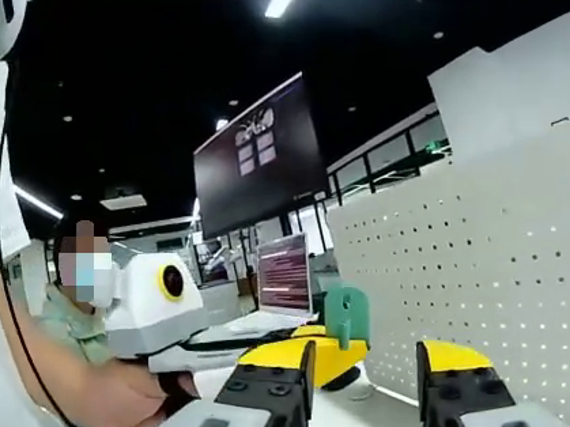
The point at (396, 140) lies at roughly 13 ft from the camera.
Of the point at (226, 395) and the point at (176, 404), nearest the camera position is the point at (226, 395).
The range from the camera to the point at (207, 261) is 17 ft.
